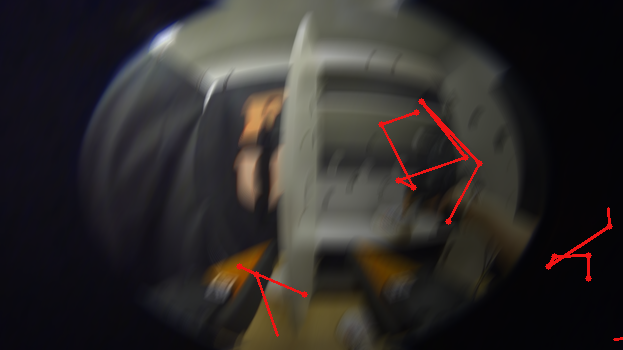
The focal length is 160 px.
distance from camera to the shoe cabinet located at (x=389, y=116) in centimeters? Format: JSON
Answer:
{"value_cm": 48.3}
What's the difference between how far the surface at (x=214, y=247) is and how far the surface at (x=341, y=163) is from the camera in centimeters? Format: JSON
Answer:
{"value_cm": 18.4}
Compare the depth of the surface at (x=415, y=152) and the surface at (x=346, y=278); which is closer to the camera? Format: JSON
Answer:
{"value": "surface at (x=346, y=278)"}
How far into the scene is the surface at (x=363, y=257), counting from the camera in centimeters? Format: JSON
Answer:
{"value_cm": 11.2}
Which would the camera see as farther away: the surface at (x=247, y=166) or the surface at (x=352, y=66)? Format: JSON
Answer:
{"value": "surface at (x=247, y=166)"}
